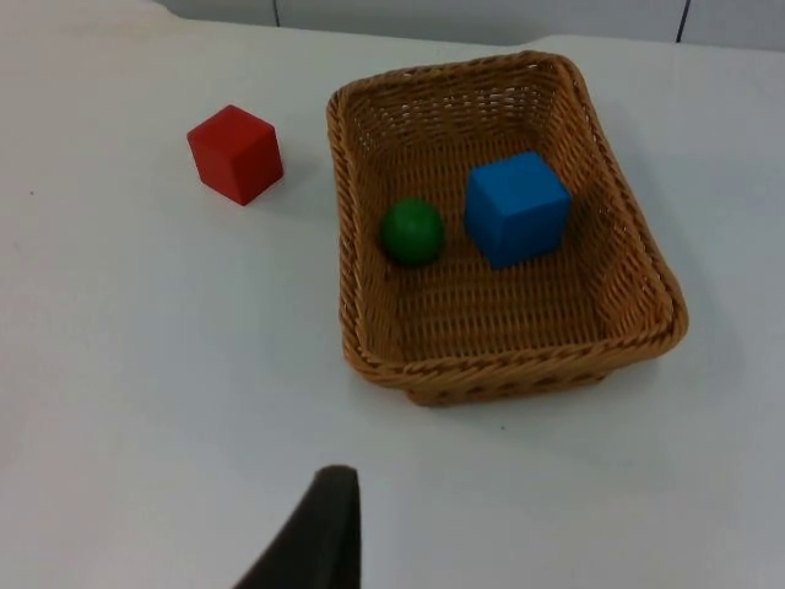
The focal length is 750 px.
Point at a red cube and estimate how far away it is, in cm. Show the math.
Position in the image: (236, 152)
Edge pixels: (212, 116), (263, 190)
Span in the image = √((263 − 212)² + (190 − 116)²) = 90 px
Real span ≈ 6.6 cm
Depth = focal length × real span ÷ span in the image = 750 × 6.6 ÷ 90 = 55.0 cm
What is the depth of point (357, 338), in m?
0.412
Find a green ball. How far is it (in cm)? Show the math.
Position in the image: (411, 232)
Edge pixels: (412, 198), (412, 266)
Span in the image = 266 − 198 = 68 px
Real span ≈ 4.6 cm
Depth = focal length × real span ÷ span in the image = 750 × 4.6 ÷ 68 = 50.7 cm
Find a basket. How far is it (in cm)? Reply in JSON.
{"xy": [369, 356], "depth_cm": 40.2}
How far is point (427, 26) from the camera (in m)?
0.751
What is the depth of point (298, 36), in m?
0.743
